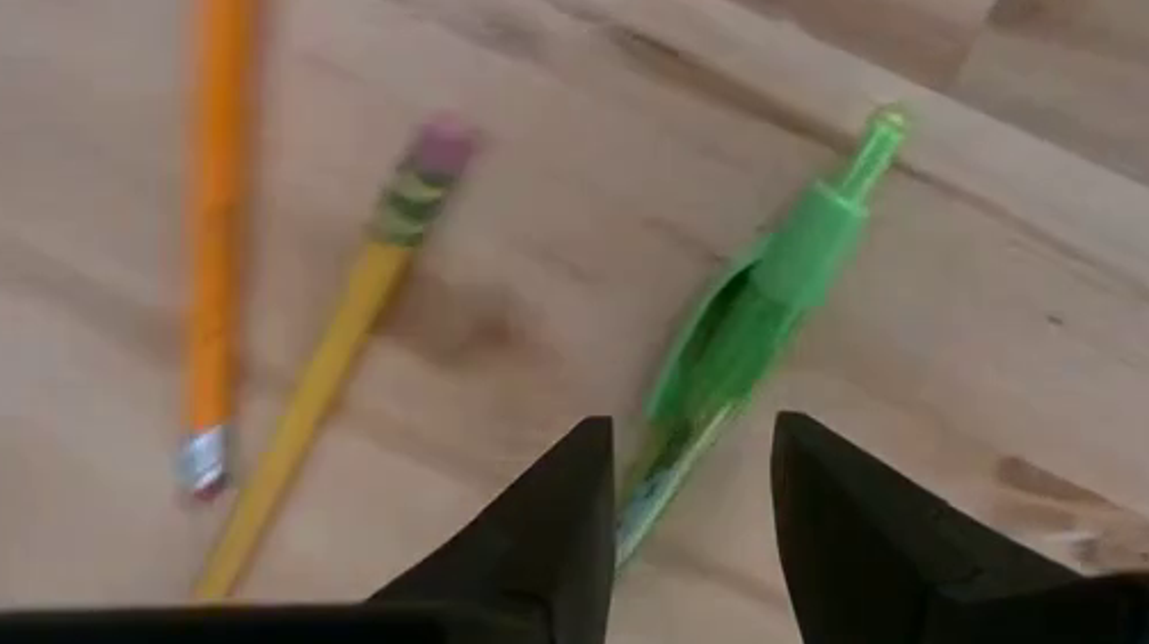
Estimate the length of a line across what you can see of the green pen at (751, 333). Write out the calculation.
Real size ≈ 1.4 cm
Opposite edges: (703, 297), (778, 354)
Apparent size = sqrt((778 - 703)^2 + (354 - 297)^2) = 94 px
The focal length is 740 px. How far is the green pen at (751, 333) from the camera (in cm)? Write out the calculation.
Depth = focal length * real size / apparent size = 740 * 1.4 / 94 = 11.0 cm
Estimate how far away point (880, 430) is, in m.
0.119
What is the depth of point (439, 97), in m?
0.112
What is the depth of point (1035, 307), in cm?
10.6
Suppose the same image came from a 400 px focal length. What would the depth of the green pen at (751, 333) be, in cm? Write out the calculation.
Depth = focal length * real size / apparent size = 400 * 1.4 / 94 = 6.0 cm
